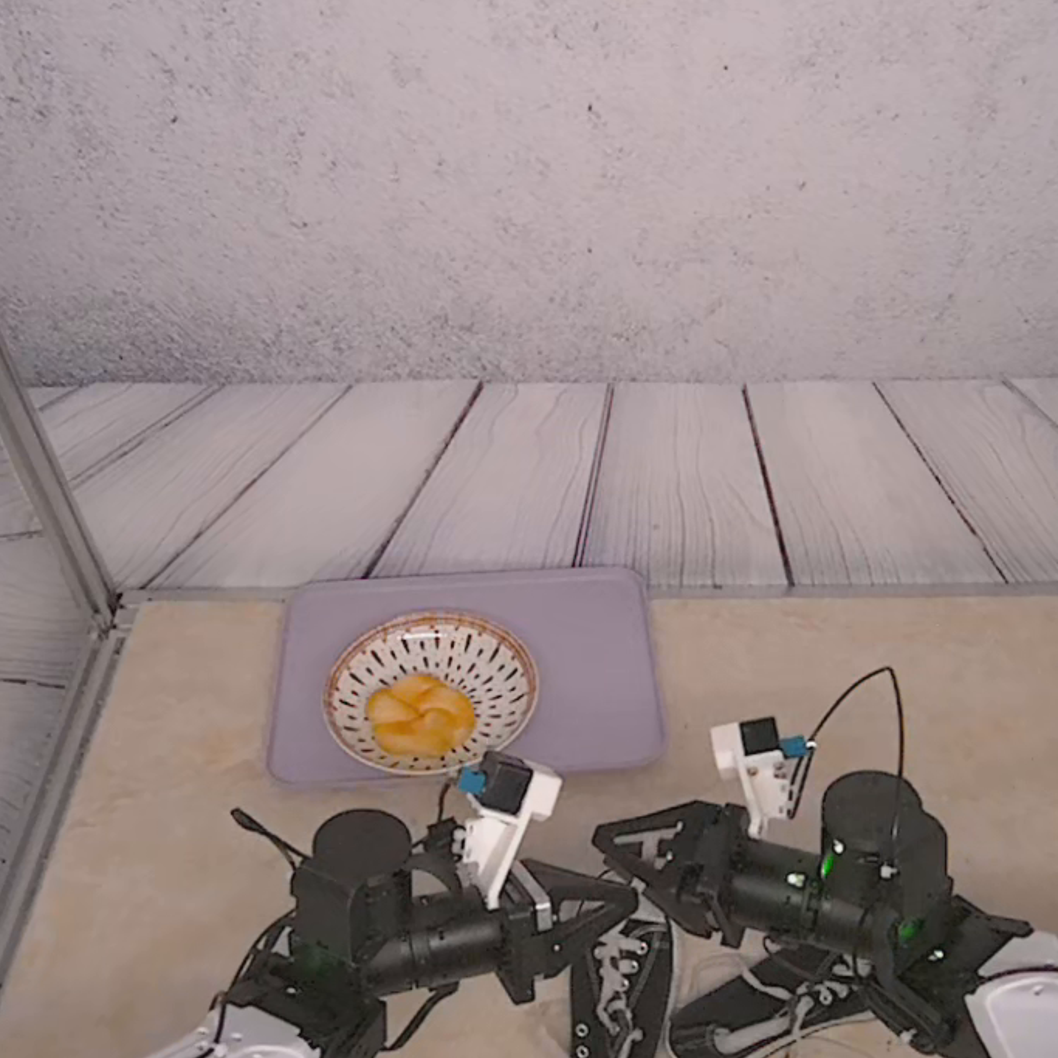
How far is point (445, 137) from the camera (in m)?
0.913
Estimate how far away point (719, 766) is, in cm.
78.9
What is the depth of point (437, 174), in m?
0.934
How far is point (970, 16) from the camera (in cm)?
84.4
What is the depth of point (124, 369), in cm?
106.9
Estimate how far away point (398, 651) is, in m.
1.158
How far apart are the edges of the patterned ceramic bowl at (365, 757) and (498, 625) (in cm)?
18.7
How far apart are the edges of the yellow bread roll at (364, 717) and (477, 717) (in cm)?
10.5
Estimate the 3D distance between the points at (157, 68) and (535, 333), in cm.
35.2
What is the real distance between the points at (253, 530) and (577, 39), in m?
0.579
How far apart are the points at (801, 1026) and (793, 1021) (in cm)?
0.7
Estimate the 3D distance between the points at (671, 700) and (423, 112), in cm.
55.8
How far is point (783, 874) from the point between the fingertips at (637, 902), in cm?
10.8
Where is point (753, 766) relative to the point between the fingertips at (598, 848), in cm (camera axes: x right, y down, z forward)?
10.4, -5.6, -0.8
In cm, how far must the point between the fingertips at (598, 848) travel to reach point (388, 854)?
17.5
